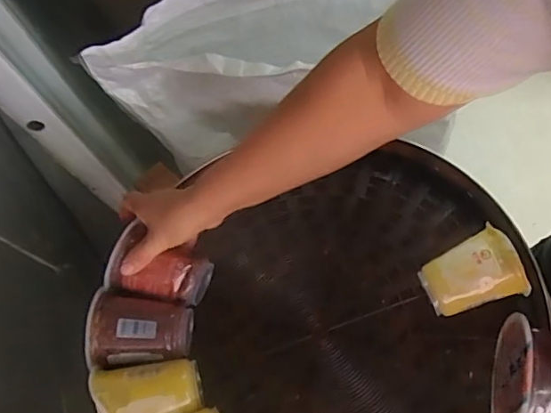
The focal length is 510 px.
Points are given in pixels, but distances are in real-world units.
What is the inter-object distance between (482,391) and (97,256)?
0.666 metres

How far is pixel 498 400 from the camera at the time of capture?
33.5 cm

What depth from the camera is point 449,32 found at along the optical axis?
28.3 cm

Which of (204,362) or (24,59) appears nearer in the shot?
(204,362)

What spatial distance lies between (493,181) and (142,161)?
101.3 cm

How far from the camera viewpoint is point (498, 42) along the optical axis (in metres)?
0.269

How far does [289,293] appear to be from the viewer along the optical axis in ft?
1.963

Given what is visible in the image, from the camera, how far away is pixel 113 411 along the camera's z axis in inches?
19.77

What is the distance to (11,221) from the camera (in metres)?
0.749

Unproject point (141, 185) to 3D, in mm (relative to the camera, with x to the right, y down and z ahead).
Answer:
(-181, -27, 721)

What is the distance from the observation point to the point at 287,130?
43.2cm

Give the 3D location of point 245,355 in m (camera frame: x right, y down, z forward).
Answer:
(-0.034, 0.171, 0.578)

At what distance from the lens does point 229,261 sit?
619mm

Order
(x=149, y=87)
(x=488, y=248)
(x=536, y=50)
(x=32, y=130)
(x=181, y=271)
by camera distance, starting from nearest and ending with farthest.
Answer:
1. (x=536, y=50)
2. (x=488, y=248)
3. (x=181, y=271)
4. (x=149, y=87)
5. (x=32, y=130)

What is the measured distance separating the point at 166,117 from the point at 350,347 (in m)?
0.399

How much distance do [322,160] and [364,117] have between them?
0.207 ft

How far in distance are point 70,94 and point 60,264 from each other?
0.848ft

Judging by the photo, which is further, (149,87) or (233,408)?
(149,87)

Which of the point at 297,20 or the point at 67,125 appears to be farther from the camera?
the point at 67,125

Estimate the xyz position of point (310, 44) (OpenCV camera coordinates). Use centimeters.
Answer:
(5.4, -24.2, 77.2)

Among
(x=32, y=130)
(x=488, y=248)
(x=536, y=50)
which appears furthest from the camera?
(x=32, y=130)

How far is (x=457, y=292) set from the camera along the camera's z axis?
1.709ft

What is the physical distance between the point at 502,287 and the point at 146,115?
504 millimetres
